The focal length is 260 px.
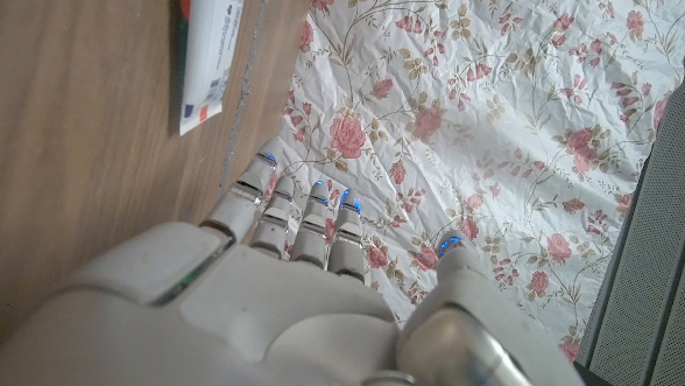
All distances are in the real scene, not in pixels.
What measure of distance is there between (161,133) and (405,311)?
22.56 inches

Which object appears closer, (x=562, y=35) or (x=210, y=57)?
(x=210, y=57)

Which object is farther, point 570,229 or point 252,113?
point 570,229

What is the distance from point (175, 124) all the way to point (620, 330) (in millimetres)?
1656

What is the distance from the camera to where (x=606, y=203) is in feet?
2.020

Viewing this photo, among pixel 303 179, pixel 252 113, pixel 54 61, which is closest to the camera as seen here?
pixel 54 61

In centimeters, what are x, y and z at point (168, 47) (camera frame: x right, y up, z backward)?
(-9.3, 7.1, -13.8)

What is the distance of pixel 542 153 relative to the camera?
591 millimetres

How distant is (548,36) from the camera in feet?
1.831

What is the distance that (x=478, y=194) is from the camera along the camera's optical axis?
584 millimetres

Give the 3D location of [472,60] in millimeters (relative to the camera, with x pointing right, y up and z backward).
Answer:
(270, 256, -562)

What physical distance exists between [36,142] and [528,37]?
73.2 cm

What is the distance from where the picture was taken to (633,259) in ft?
3.652

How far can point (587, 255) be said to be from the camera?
620 mm

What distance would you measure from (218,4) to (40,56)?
0.083 meters

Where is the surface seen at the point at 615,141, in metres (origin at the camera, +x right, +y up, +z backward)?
(0.603, 0.104, -0.599)

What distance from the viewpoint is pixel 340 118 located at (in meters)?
0.545

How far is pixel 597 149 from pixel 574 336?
16.09 inches

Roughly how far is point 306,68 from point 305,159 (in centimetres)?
16.8

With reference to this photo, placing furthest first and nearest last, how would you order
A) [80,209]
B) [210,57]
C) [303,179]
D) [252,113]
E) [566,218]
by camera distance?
1. [566,218]
2. [303,179]
3. [252,113]
4. [210,57]
5. [80,209]

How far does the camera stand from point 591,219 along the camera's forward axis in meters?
0.617

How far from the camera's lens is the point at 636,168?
61.2cm

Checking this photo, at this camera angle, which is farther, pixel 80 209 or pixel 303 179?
pixel 303 179
